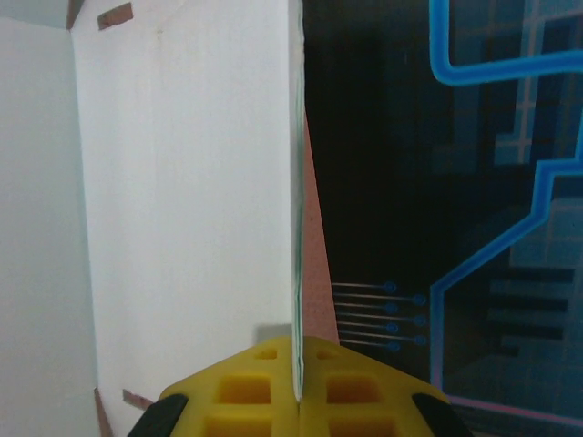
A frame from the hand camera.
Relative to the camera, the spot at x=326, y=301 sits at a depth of 512 mm.
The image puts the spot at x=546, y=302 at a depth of 434 mm.
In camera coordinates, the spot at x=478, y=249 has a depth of 434 mm.
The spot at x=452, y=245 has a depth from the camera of 443 mm.
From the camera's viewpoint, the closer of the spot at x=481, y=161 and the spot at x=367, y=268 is the spot at x=481, y=161.
